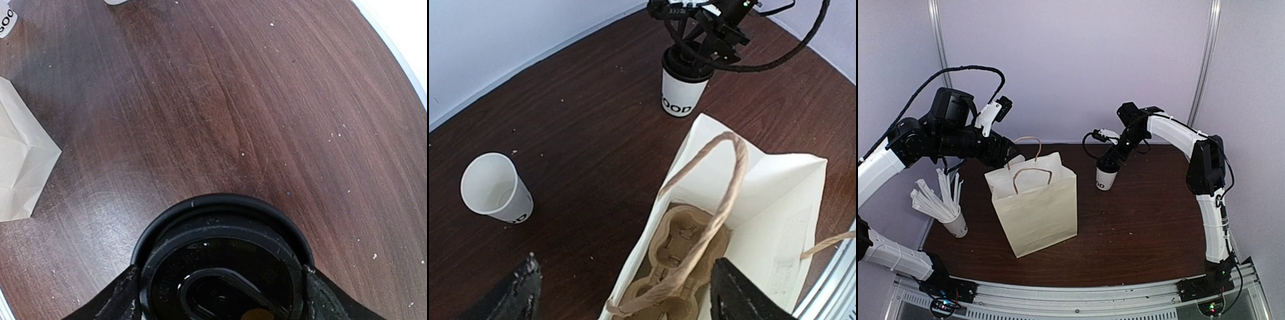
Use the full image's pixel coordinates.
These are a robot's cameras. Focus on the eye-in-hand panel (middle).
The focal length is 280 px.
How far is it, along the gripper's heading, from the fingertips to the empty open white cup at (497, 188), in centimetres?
26.5 cm.
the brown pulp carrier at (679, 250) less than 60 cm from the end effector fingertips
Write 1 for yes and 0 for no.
1
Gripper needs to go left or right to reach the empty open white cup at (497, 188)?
Left.
